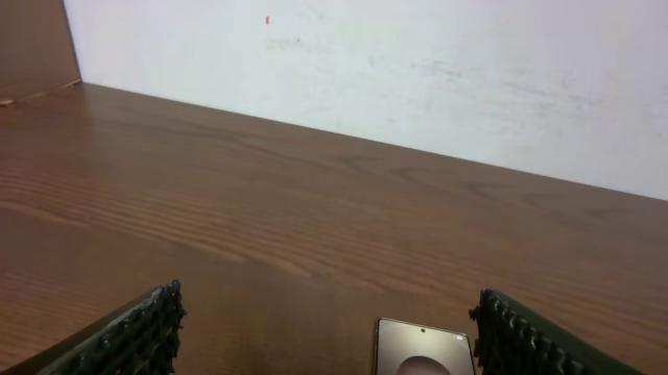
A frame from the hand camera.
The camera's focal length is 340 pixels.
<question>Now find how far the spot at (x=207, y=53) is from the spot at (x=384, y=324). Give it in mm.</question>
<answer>514 mm</answer>
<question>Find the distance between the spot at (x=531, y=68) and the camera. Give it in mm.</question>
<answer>532 mm</answer>
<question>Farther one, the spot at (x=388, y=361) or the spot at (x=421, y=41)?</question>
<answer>The spot at (x=421, y=41)</answer>
